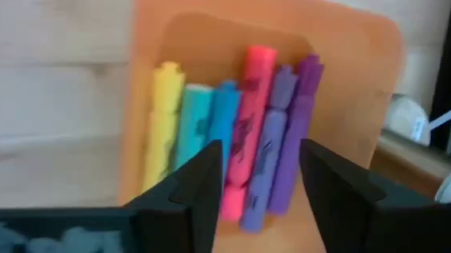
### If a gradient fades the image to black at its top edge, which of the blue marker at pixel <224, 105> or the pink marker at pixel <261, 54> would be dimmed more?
the pink marker

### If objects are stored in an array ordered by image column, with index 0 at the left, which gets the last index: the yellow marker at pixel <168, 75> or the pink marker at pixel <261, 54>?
the pink marker

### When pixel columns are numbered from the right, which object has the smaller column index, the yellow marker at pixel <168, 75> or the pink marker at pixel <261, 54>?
the pink marker

